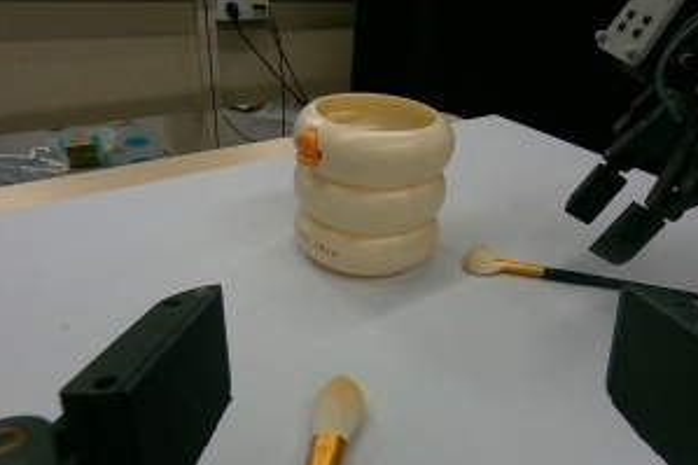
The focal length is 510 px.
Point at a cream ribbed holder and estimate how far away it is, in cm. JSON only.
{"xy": [372, 139], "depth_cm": 28.9}
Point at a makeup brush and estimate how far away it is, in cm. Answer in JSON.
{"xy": [339, 412], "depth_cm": 23.3}
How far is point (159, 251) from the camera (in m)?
0.35
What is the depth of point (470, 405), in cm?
26.1
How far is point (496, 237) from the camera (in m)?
0.41
